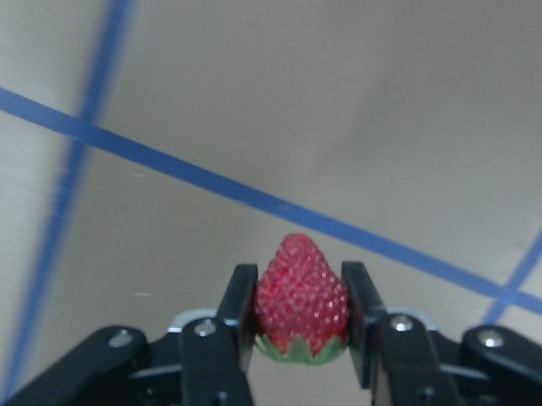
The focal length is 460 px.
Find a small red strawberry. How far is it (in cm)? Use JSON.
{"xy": [301, 304], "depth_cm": 13.4}
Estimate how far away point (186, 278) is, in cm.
24.2
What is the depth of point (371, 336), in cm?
11.7
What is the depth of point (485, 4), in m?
0.207
